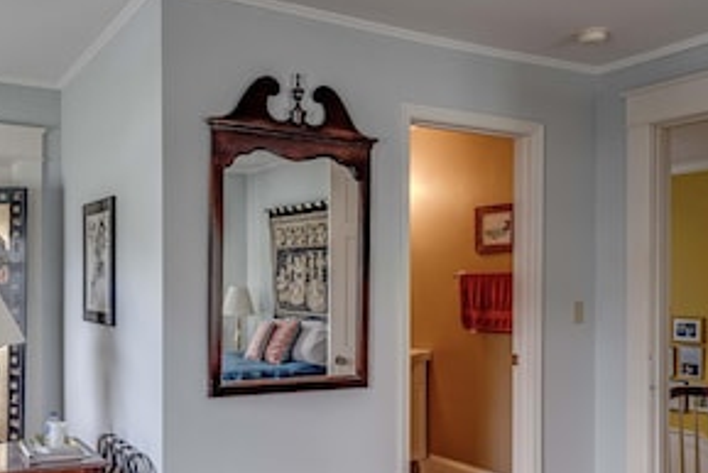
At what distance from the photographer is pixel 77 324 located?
12.6 ft

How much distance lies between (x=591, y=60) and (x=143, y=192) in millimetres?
2464

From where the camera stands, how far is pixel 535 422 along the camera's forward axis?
388 centimetres

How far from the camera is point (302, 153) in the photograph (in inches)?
123

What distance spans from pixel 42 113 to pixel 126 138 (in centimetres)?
133

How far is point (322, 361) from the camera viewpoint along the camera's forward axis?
3157 millimetres

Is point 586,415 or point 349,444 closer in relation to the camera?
point 349,444

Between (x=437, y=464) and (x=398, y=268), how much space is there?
2344 millimetres

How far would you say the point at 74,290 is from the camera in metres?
3.91

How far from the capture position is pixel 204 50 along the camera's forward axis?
2919 mm

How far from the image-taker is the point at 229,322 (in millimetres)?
2912

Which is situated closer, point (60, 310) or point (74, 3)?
point (74, 3)

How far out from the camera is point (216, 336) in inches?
113

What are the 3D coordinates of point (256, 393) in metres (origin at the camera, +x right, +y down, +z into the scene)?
(-0.41, 0.64, 2.94)

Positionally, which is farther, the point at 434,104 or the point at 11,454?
the point at 434,104

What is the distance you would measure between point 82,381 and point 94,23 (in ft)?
5.95

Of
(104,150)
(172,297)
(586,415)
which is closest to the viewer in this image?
(172,297)

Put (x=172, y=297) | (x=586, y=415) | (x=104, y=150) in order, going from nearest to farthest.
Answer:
(x=172, y=297), (x=104, y=150), (x=586, y=415)

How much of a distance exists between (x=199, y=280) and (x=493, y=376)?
103 inches

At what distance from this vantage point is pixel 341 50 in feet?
10.9

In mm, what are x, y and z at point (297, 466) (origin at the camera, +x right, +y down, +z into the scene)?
(-244, 974, 3039)

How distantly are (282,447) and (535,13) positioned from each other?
7.04 feet

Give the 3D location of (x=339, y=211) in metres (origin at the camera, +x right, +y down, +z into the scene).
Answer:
(-0.08, -0.10, 3.27)
